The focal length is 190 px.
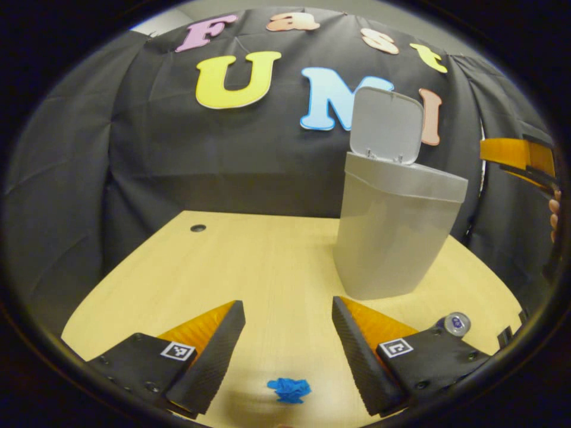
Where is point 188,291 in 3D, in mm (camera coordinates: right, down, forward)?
(-208, 188, 339)

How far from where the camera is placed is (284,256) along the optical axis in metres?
0.503

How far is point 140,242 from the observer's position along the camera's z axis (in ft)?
2.903

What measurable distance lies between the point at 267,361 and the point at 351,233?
0.308m

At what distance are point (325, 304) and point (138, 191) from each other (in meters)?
0.970

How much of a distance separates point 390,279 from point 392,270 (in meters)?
0.029

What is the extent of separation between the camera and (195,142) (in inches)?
26.14

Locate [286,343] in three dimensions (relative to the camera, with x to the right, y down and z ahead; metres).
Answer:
(0.003, 0.242, 0.244)

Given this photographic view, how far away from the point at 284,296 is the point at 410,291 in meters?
0.301

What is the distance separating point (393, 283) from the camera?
0.321m

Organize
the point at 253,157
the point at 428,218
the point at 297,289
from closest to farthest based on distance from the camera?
the point at 428,218 → the point at 297,289 → the point at 253,157

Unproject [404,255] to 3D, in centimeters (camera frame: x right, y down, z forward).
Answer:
(21.7, 8.4, 28.9)

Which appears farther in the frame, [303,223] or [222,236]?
[303,223]

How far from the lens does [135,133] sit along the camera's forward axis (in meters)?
0.612

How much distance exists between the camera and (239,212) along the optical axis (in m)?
0.813

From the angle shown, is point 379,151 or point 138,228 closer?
point 379,151

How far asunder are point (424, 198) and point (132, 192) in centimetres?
112.3

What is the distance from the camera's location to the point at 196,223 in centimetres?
66.6

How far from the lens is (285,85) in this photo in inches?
22.69

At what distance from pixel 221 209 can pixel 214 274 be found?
0.454 metres

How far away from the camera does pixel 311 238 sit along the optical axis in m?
0.611

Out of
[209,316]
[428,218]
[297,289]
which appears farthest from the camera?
[297,289]

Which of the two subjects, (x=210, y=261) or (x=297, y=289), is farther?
(x=210, y=261)
